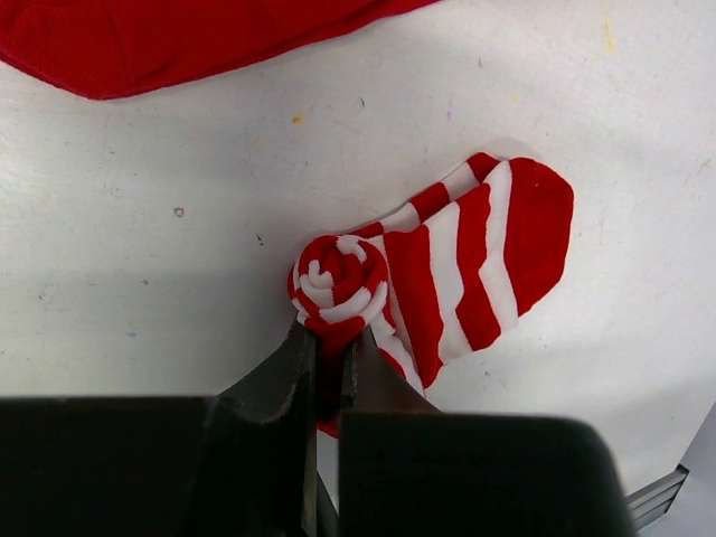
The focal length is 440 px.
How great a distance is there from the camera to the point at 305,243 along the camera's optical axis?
148 millimetres

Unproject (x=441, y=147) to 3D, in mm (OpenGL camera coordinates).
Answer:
(31, 45, -160)

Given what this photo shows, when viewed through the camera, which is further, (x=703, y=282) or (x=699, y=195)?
(x=703, y=282)

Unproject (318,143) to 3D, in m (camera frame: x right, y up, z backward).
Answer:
(-0.012, 0.040, -0.136)

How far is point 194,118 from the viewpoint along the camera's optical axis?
0.115 metres

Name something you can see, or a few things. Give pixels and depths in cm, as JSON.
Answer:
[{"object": "red-and-white striped sock", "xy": [470, 269], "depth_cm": 17.6}]

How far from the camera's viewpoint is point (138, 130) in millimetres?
110

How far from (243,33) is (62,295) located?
0.083 meters

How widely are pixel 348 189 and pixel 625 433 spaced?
1.261ft

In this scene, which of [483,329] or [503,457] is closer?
[503,457]

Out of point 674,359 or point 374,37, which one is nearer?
point 374,37

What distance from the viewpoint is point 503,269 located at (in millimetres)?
189

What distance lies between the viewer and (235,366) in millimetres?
153

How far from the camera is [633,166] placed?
0.226 metres

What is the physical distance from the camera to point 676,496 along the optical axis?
58.2 centimetres

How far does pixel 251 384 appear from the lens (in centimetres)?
8.5

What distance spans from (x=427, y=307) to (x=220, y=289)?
75 millimetres

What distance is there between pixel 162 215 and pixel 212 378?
0.197ft
